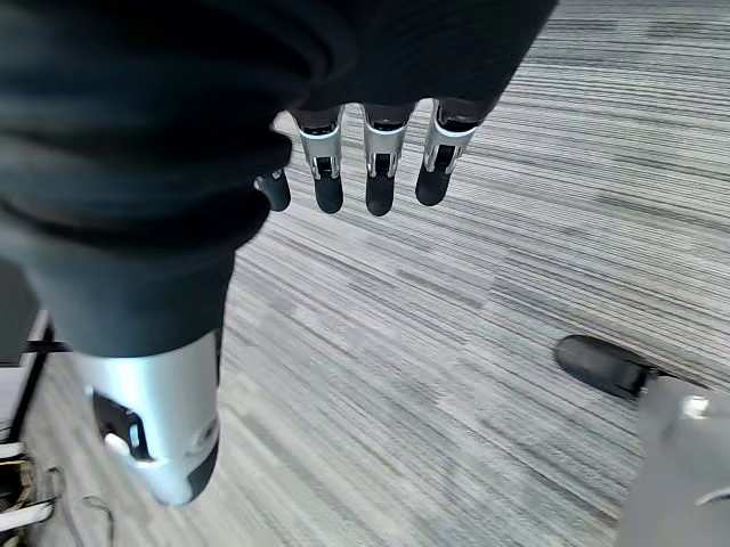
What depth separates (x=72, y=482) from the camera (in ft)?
4.25

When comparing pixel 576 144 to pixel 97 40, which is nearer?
pixel 97 40

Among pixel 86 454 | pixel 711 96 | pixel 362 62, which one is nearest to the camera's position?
pixel 362 62

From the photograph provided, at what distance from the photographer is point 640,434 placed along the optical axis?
47.3 cm

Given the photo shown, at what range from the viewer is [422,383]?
25.58 inches

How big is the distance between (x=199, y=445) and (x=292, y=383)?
0.76m

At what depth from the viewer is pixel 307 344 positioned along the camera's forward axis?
812 mm

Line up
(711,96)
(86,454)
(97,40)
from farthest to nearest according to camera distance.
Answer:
1. (86,454)
2. (711,96)
3. (97,40)

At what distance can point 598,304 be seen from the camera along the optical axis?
53.3 cm

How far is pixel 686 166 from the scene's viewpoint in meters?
0.51

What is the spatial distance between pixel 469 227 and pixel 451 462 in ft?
1.35

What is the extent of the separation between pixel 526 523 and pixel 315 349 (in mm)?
481

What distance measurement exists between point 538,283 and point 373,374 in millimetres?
339

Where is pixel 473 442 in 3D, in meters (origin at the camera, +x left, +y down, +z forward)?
(-0.207, 0.252, 0.590)

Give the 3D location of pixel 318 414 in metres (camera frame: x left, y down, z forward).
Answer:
(0.064, 0.265, 0.763)

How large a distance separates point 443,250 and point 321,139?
0.56 m

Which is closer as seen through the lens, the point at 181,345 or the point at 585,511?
the point at 181,345

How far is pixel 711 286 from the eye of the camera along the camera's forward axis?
472mm

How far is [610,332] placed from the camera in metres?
0.52

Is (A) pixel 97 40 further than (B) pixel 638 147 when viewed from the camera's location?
No

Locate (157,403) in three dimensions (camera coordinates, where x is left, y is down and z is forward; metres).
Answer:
(0.039, 0.023, 0.073)

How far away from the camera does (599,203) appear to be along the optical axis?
554mm

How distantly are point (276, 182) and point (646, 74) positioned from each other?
69.4 centimetres
